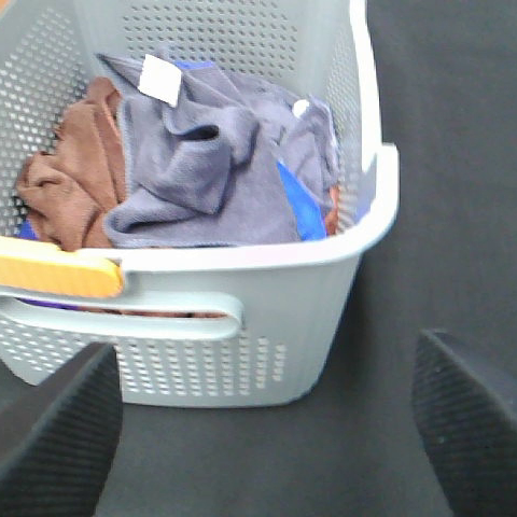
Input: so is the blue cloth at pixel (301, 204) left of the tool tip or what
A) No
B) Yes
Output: A)
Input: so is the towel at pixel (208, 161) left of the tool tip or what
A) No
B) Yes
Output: B)
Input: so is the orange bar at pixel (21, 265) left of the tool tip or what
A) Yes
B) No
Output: A)
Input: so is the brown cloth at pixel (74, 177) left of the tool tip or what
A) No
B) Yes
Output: B)
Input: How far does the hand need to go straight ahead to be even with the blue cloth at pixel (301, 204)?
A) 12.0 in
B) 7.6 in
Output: A)
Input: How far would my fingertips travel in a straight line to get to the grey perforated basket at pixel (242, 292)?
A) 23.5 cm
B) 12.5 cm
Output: B)
